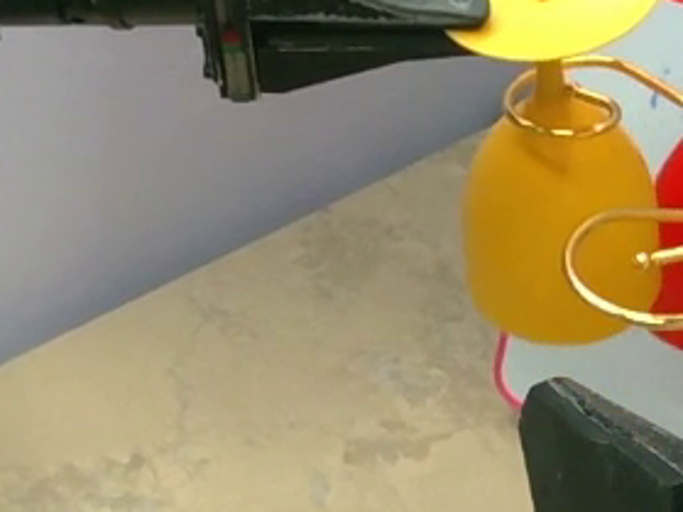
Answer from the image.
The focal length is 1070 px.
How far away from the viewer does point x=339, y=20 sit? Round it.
roughly 36 cm
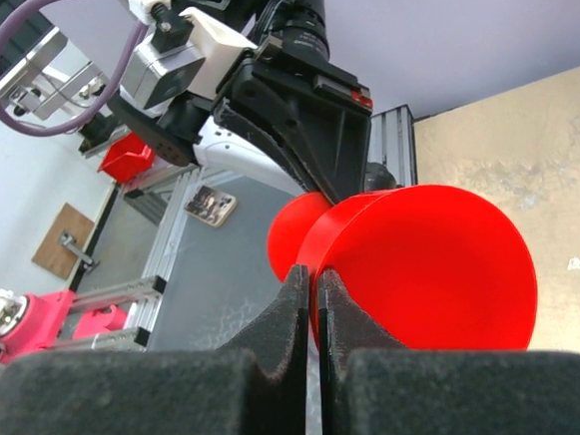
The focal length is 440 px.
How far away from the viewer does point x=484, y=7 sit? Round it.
roughly 63 cm
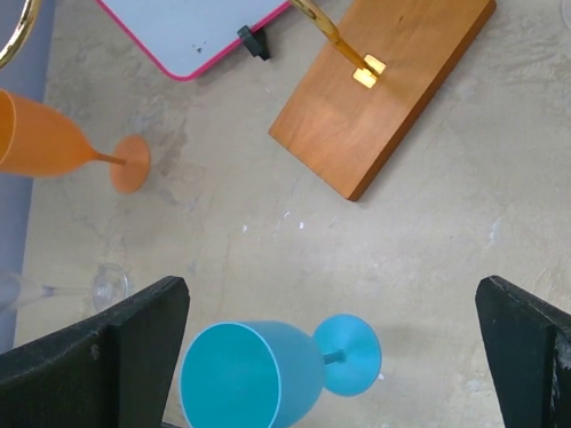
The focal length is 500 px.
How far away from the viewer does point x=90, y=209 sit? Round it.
roughly 69 cm
